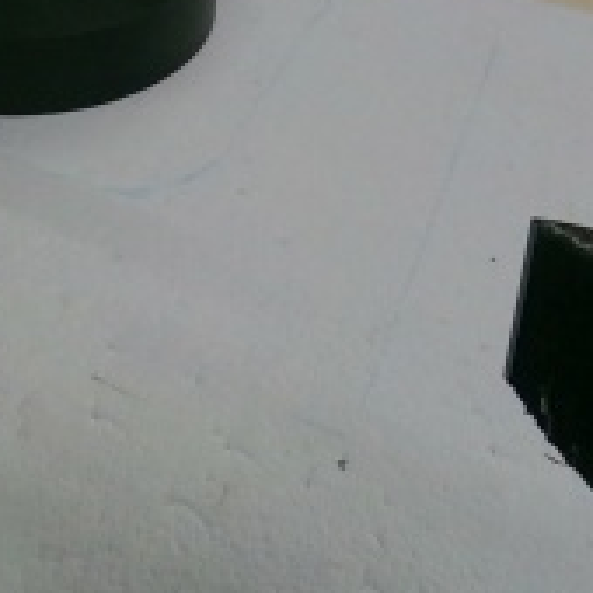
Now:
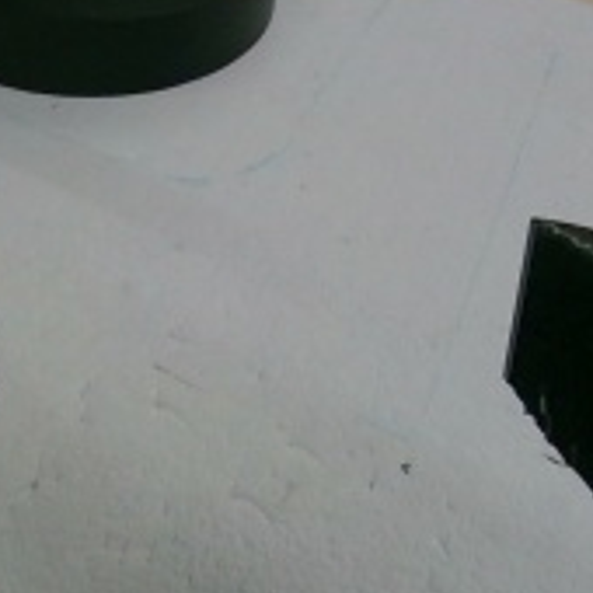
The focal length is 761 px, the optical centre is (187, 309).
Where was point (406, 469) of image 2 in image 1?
[342, 465]
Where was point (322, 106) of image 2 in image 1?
[263, 111]
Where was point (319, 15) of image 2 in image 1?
[260, 22]
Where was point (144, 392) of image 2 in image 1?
[81, 403]
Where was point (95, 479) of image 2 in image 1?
[31, 492]
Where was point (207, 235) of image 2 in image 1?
[146, 245]
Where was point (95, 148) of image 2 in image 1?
[36, 165]
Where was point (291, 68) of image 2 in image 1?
[232, 75]
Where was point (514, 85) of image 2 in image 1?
[454, 80]
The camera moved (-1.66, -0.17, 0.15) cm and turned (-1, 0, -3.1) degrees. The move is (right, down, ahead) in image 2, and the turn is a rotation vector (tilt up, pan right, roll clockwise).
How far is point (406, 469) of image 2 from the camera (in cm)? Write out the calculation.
Match in image 1: (342, 465)
Lens distortion: small
With the camera's turn undone = (342, 465) rotated by (1, 0, 3.1) degrees = (333, 459)
Shift in x = 333 − 406 = -73 px
Pixels from centre = 333 − 187 = 146 px
Depth = (focal length × move right − pixels from centre × move ahead) / shift = (761 × (-1.66) − 146 × 0.15) / (-73) = (-1263.26 − 21.9) / (-73) = -1285.16 / (-73) = 17.6 cm
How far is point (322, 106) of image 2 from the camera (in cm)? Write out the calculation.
Match in image 1: (263, 111)
Lens distortion: small
With the camera's turn undone = (263, 111) rotated by (1, 0, 3.1) degrees = (274, 101)
Shift in x = 274 − 322 = -48 px
Pixels from centre = 274 − 187 = 87 px
Depth = (focal length × move right − pixels from centre × move ahead) / shift = (761 × (-1.66) − 87 × 0.15) / (-48) = (-1263.26 − 13.05) / (-48) = -1276.31 / (-48) = 26.6 cm
